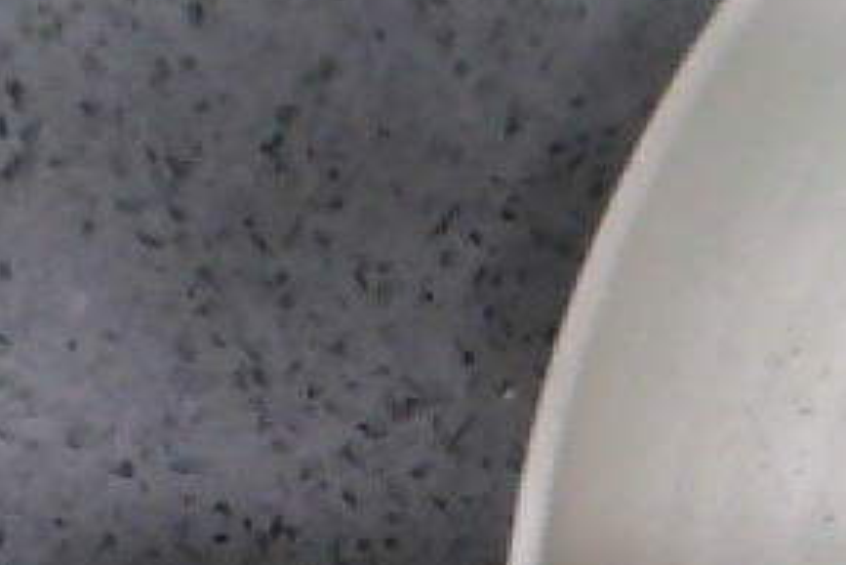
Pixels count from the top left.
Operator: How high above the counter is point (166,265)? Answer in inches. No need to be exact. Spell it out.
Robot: zero inches
